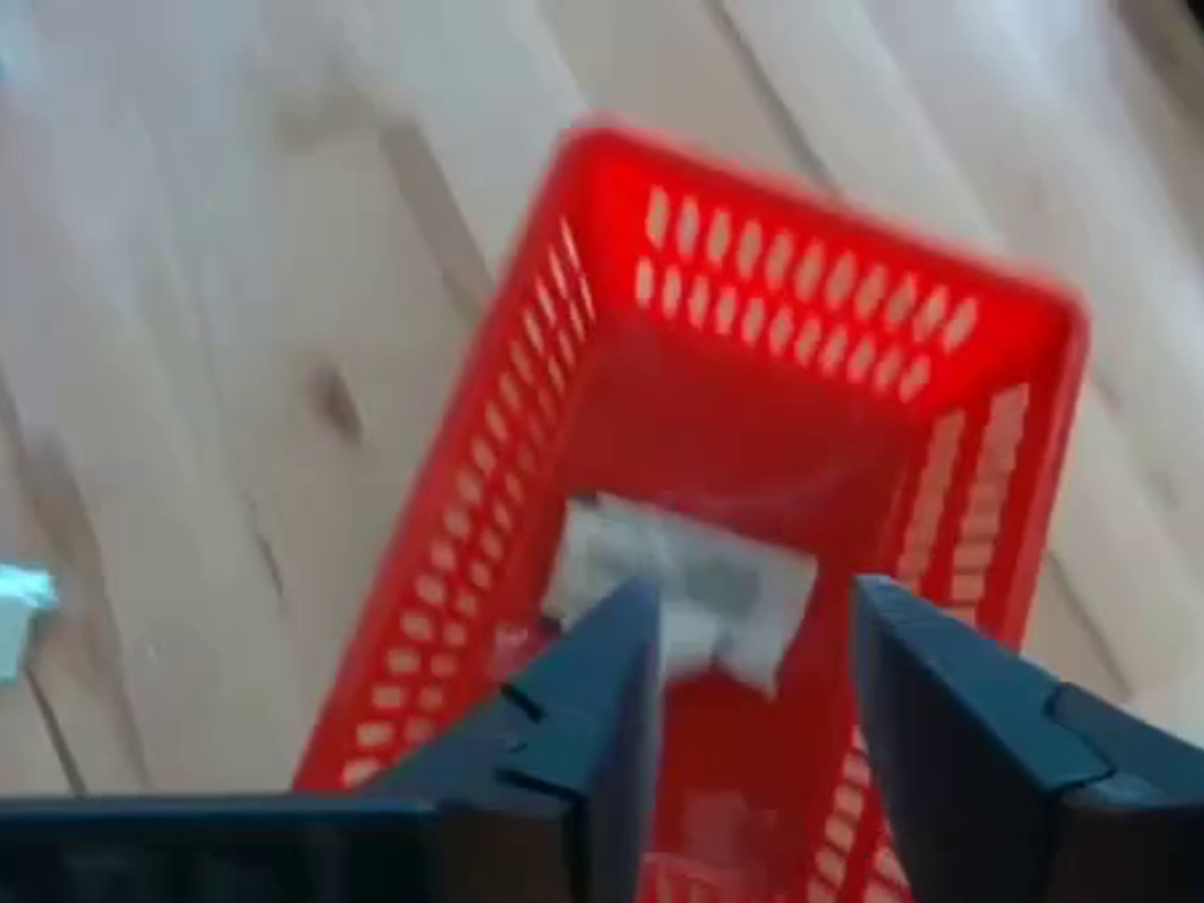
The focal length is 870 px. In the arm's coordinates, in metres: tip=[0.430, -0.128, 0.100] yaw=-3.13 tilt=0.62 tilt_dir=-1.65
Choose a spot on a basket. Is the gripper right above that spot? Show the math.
Basket: pixel (776, 347)
Spot straight below the gripper: (714, 658)
Gap right in the image ≈ 0.016 m
Gap up in the image ≈ 0.077 m
Image right, in the arm's axes = (cos(yaw), sin(yaw)) = (cos(-3.13), sin(-3.13)) = (-1.000, -0.012)
Image up, in the arm's axes = (-sin(yaw), cos(yaw)) = (0.012, -1.000)
Move = gap right · image right + gap up · image up = 0.016 · (-1.000, -0.012) + 0.077 · (0.012, -1.000) = (-0.015, -0.077) m
Target = tip + move = (0.430, -0.128) + (-0.015, -0.077) = (0.415, -0.205) m
Length of the move = √((-0.015)² + (-0.077)²) = 0.078 m
Lined up (within 0.02 m)? 0.078 ≥ 0.02, so no
